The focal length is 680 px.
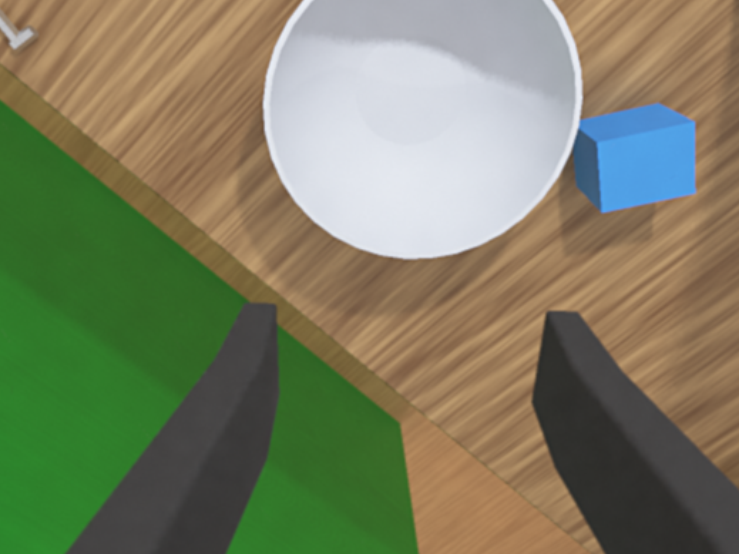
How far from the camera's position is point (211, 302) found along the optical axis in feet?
3.707

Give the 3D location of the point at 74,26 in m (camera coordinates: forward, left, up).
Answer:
(0.377, 0.168, 0.142)

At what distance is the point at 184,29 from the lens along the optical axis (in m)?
0.381

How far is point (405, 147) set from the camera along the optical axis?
41.5 cm

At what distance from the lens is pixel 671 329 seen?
1.607ft

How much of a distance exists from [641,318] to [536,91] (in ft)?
0.641

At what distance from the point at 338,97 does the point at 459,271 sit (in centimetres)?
14.3

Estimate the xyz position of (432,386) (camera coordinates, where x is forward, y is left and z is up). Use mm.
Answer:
(502, -45, -80)

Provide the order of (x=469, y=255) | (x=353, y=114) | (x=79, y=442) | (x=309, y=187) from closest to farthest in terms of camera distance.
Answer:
1. (x=309, y=187)
2. (x=353, y=114)
3. (x=469, y=255)
4. (x=79, y=442)

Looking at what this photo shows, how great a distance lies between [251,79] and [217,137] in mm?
42

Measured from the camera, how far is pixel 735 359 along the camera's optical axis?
19.84 inches

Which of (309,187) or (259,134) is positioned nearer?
(309,187)

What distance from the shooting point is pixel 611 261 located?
1.518ft

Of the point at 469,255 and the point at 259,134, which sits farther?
the point at 469,255

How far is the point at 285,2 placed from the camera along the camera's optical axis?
14.87 inches

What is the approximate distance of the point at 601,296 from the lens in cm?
47.5

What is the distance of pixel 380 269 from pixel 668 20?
22.7cm
